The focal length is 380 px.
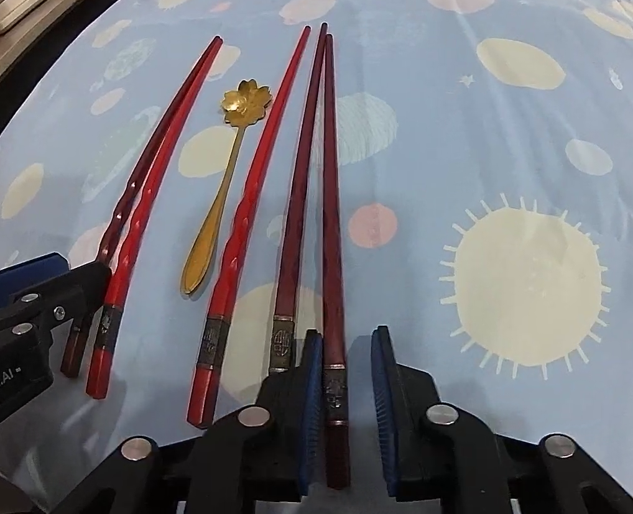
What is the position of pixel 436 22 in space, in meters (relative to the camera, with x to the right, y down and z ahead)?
(0.075, -0.152, 0.207)

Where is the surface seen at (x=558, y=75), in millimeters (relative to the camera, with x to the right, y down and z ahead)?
(135, -103, 169)

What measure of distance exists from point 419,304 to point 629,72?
0.214 metres

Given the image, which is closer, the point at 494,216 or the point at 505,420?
the point at 505,420

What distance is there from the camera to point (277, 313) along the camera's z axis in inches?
5.27

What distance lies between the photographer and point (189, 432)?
0.120 meters

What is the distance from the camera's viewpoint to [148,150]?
0.193 metres

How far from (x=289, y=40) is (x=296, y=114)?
0.081 meters

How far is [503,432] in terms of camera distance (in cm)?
10.2

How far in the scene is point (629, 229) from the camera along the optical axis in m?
0.121

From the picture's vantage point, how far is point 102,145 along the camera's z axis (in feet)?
0.687

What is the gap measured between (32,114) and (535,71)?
15.87 inches

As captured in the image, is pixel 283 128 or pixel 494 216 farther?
pixel 283 128

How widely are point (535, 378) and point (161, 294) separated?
0.469 ft

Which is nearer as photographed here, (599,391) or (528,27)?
(599,391)

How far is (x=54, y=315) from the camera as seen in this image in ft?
0.388

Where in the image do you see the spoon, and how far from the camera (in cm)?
(221, 197), 16.7 cm

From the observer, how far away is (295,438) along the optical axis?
2.92 inches

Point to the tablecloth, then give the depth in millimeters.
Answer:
(563,202), 134 millimeters
